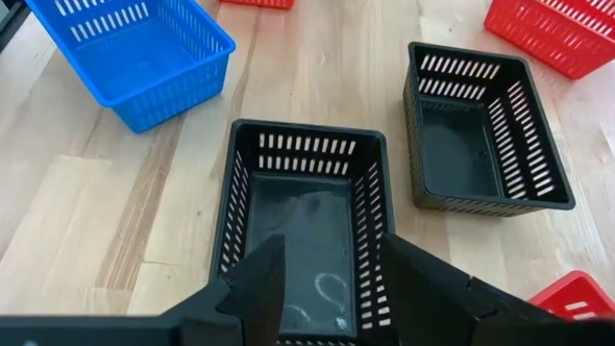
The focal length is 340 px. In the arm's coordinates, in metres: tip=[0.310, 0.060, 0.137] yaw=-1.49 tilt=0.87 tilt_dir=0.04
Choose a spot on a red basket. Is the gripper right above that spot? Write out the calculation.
Red basket: pixel (572, 32)
Spot straight below the gripper: (304, 317)
Gap right in the image ≈ 0.274 m
Gap up in the image ≈ 0.275 m
Image right, in the arm's axes = (cos(yaw), sin(yaw)) = (cos(-1.49), sin(-1.49)) = (0.081, -0.997)
Image up, in the arm's axes = (-sin(yaw), cos(yaw)) = (0.997, 0.081)
Move = gap right × image right + gap up × image up = 0.274 × (0.081, -0.997) + 0.275 × (0.997, 0.081) = (0.296, -0.251) m
Goal = tip + move = (0.310, 0.060) + (0.296, -0.251) = (0.606, -0.191) m
Length of the move = √(0.296² + (-0.251)²) = 0.388 m
Lined up (within 0.02 m)? 0.388 ≥ 0.02, so no
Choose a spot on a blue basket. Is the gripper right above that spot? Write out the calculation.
Blue basket: pixel (146, 48)
Spot straight below the gripper: (304, 317)
Gap right in the image ≈ -0.158 m
Gap up in the image ≈ 0.245 m
Image right, in the arm's axes = (cos(yaw), sin(yaw)) = (cos(-1.49), sin(-1.49)) = (0.081, -0.997)
Image up, in the arm's axes = (-sin(yaw), cos(yaw)) = (0.997, 0.081)
Move = gap right × image right + gap up × image up = -0.158 × (0.081, -0.997) + 0.245 × (0.997, 0.081) = (0.231, 0.177) m
Goal = tip + move = (0.310, 0.060) + (0.231, 0.177) = (0.541, 0.237) m
Length of the move = √(0.231² + 0.177²) = 0.291 m
Lined up (within 0.02 m)? 0.291 ≥ 0.02, so no
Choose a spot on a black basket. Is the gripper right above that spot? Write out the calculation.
Black basket: pixel (484, 157)
Spot straight below the gripper: (304, 317)
Gap right in the image ≈ 0.166 m
Gap up in the image ≈ 0.142 m
Image right, in the arm's axes = (cos(yaw), sin(yaw)) = (cos(-1.49), sin(-1.49)) = (0.081, -0.997)
Image up, in the arm's axes = (-sin(yaw), cos(yaw)) = (0.997, 0.081)
Move = gap right × image right + gap up × image up = 0.166 × (0.081, -0.997) + 0.142 × (0.997, 0.081) = (0.155, -0.154) m
Goal = tip + move = (0.310, 0.060) + (0.155, -0.154) = (0.465, -0.094) m
Length of the move = √(0.155² + (-0.154)²) = 0.218 m
Lined up (within 0.02 m)? 0.218 ≥ 0.02, so no
